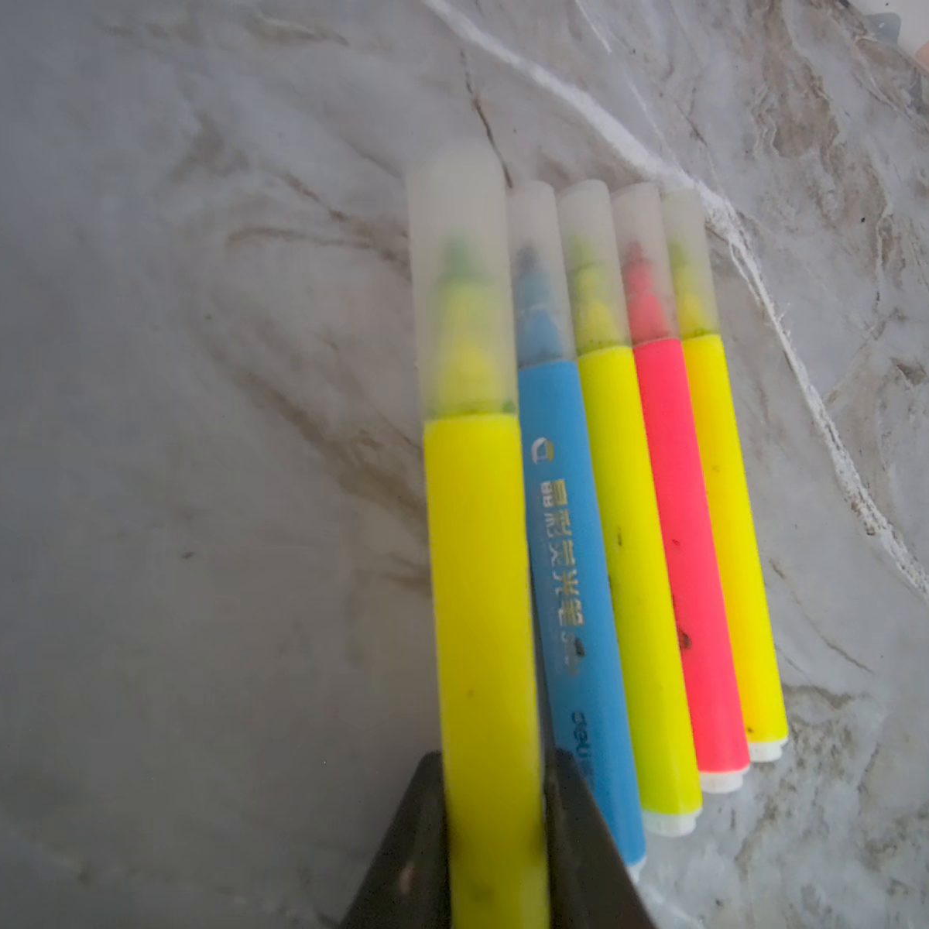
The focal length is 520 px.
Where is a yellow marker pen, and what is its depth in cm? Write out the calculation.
Location: (489, 669)
Edges: (429, 540), (525, 534)
Apparent span = √((525 − 429)² + (540 − 534)²) = 96 px
True span ≈ 1.4 cm
Distance = focal length × true span ÷ apparent span = 520 × 1.4 ÷ 96 = 7.6 cm
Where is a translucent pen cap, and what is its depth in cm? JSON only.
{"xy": [649, 279], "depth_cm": 12.3}
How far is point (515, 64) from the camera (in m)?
0.127
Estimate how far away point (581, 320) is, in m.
0.117
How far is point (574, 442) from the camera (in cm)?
10.8
